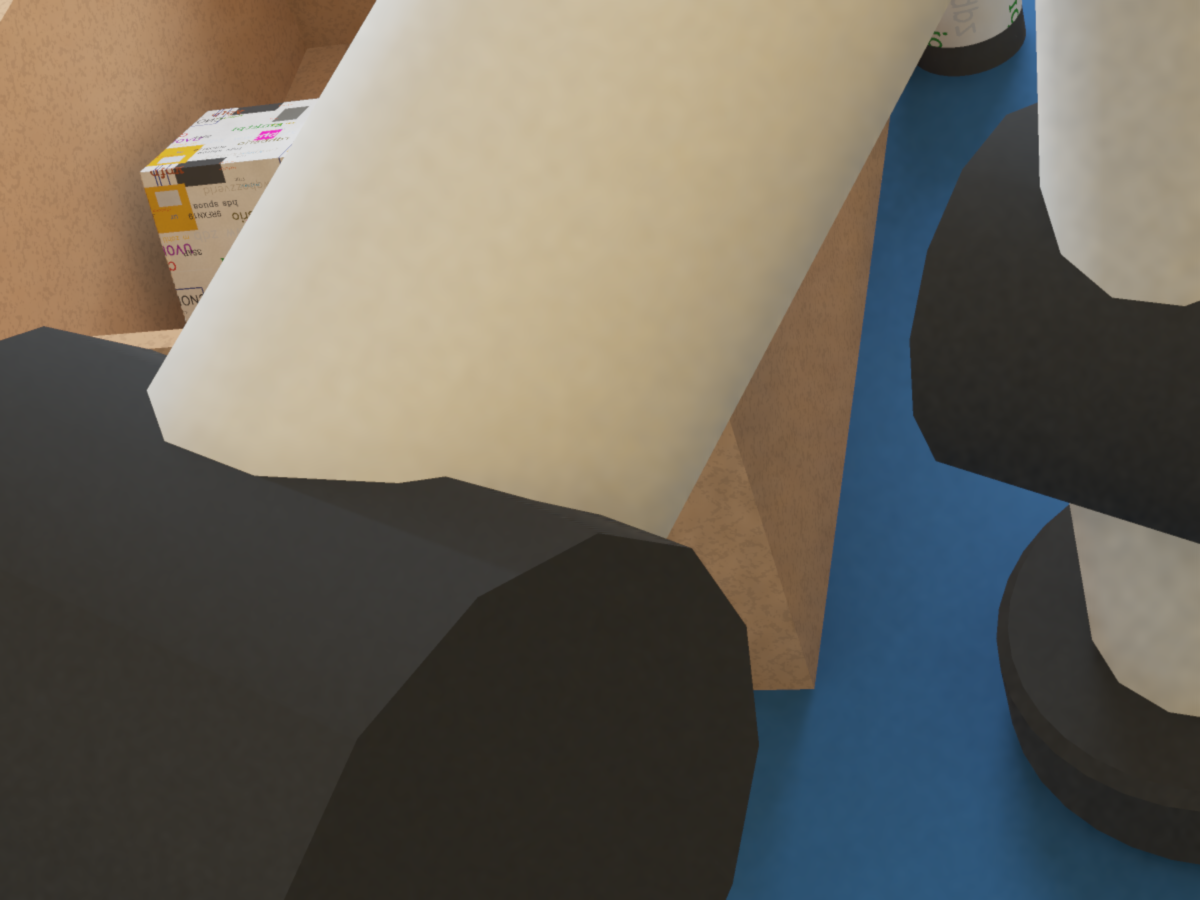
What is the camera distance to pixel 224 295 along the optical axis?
0.314 metres

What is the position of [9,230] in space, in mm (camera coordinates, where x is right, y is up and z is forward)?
(-217, 81, 793)

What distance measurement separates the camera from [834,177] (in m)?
0.329

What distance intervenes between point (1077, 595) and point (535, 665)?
1.339ft

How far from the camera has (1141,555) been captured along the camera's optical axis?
0.571 metres

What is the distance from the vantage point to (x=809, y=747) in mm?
683

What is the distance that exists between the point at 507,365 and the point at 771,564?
1.213 ft

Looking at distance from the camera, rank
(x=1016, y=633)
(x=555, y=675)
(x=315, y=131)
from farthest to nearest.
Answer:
(x=1016, y=633) > (x=315, y=131) > (x=555, y=675)

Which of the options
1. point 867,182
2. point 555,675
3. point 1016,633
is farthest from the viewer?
point 867,182

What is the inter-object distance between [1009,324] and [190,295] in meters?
0.431

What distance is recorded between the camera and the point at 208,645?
267mm

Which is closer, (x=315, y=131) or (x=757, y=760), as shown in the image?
(x=315, y=131)

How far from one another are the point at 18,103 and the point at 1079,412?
44.9 cm

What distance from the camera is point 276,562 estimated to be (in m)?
0.274

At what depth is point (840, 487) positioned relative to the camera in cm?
75.6

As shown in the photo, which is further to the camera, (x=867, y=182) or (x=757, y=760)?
(x=867, y=182)

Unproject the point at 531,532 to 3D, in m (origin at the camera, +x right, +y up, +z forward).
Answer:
(-0.009, -0.011, 0.277)

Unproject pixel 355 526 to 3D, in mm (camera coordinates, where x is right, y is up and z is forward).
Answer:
(-31, -10, 278)

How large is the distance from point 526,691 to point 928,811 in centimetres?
40.4

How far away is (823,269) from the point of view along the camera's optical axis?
74.9cm

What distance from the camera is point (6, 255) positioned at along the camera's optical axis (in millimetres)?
791

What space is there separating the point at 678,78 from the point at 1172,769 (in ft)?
1.182
